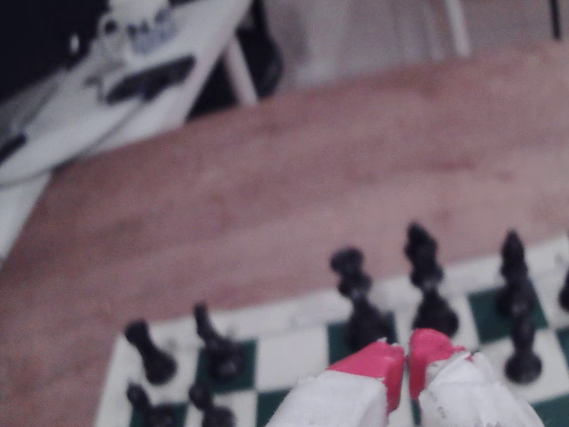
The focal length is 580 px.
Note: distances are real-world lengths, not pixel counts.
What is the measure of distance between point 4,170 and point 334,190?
0.54m

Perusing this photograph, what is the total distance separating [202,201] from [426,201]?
0.17 metres

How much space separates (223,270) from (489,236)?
167 millimetres

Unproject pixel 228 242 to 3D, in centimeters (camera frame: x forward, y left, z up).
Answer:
(39.2, 3.8, -1.9)

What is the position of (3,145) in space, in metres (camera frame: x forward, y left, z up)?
(0.755, 0.429, 0.104)

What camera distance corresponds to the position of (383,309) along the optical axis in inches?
11.82

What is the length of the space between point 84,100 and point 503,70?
61.4 cm

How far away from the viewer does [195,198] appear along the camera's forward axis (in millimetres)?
453

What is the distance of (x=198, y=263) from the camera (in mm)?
384

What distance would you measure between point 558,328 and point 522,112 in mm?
218

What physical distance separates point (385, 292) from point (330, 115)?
231mm

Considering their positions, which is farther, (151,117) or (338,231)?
(151,117)

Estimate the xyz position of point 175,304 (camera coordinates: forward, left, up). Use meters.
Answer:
(0.357, 0.070, -0.057)

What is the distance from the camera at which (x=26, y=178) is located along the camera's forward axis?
618 mm

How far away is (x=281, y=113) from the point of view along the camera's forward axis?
21.10 inches

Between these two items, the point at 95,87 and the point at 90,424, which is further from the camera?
the point at 95,87

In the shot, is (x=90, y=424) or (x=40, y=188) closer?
(x=90, y=424)

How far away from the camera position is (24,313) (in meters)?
0.41

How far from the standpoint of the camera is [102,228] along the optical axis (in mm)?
467

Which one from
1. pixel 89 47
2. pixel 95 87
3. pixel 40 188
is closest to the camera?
pixel 40 188

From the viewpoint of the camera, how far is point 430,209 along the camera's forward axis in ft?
1.16

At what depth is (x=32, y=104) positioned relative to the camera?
92.2 cm

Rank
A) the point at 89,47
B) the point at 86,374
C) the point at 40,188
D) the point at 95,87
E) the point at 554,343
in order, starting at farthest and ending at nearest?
the point at 89,47 → the point at 95,87 → the point at 40,188 → the point at 86,374 → the point at 554,343
